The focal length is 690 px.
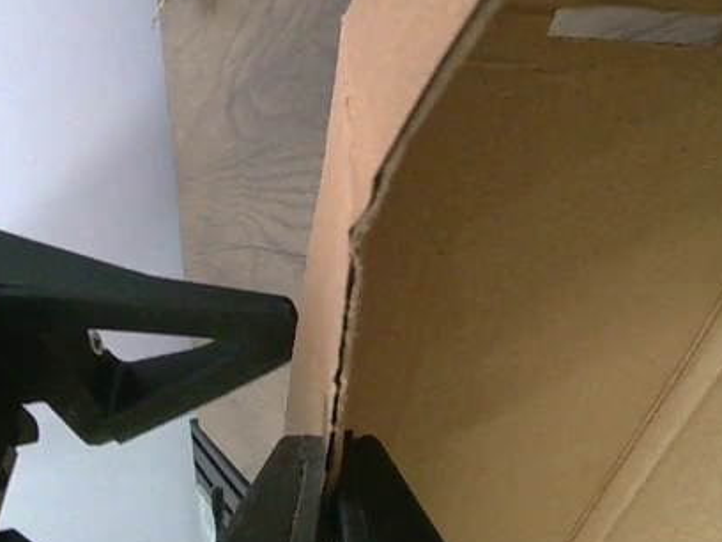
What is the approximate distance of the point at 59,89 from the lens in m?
0.662

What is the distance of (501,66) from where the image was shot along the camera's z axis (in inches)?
4.03

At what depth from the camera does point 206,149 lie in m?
0.542

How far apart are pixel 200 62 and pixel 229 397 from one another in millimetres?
272

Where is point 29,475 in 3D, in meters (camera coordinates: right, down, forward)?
(-0.327, 0.202, 0.671)

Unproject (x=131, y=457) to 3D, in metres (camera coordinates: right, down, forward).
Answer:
(-0.240, 0.195, 0.719)

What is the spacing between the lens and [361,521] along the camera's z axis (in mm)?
71

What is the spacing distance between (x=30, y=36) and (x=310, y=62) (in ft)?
1.476

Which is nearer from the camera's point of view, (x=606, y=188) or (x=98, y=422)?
(x=606, y=188)

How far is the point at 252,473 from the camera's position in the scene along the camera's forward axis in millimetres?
535

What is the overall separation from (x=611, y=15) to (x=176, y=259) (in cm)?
67.1

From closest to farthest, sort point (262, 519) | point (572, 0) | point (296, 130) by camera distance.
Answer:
point (262, 519) → point (572, 0) → point (296, 130)

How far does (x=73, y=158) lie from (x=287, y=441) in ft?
2.165

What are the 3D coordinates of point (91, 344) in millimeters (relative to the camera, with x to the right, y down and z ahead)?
(-70, 19, 175)

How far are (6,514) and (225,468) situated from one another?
23.7cm

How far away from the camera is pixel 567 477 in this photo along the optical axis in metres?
0.167

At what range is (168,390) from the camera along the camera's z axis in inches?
6.78

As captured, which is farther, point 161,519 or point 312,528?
point 161,519

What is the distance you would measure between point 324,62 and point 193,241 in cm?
33.6

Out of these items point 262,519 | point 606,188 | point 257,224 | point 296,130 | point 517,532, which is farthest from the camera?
point 257,224

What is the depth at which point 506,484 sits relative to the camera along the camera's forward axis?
16.3 centimetres

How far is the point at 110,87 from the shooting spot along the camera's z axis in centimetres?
68.4
